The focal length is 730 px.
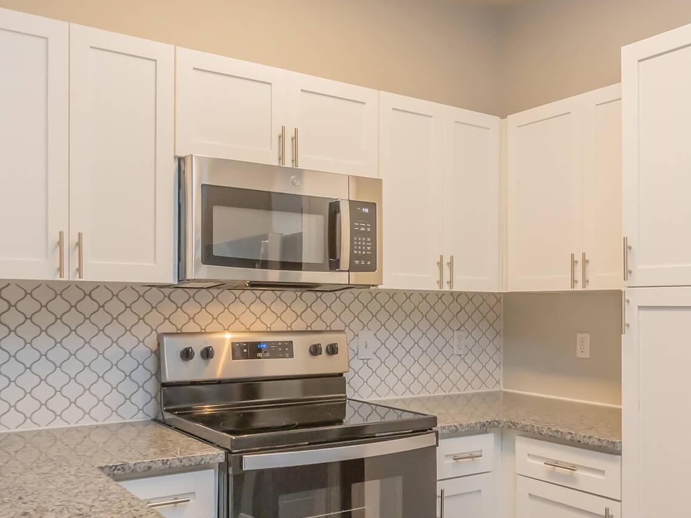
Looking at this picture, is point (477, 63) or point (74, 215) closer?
point (74, 215)

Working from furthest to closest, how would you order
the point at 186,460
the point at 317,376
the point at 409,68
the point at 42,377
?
the point at 409,68, the point at 317,376, the point at 42,377, the point at 186,460

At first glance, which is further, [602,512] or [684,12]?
[684,12]

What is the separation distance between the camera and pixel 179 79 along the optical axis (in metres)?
2.40

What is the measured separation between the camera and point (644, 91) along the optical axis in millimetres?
2289

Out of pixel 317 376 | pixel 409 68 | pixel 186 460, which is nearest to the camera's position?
pixel 186 460

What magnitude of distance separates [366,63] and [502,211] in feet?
2.87

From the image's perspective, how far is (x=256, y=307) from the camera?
2.80 meters

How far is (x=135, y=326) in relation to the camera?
257 centimetres

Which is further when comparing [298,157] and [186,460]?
[298,157]

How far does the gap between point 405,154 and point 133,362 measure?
1284mm

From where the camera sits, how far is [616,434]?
235cm

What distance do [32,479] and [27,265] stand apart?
694mm

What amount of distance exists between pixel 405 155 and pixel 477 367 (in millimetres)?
1147

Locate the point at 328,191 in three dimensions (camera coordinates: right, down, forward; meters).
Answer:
(-0.06, -0.23, 2.55)

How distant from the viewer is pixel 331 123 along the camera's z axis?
2705 mm

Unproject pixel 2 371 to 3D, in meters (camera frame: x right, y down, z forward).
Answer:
(-1.09, 0.36, 2.32)

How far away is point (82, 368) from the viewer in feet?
8.05

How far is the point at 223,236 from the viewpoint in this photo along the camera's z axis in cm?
234

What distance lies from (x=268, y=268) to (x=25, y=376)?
86 centimetres

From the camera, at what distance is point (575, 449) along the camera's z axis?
2415 mm

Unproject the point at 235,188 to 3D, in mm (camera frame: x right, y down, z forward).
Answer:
(-354, -222, 2374)

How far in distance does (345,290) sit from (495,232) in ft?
2.29
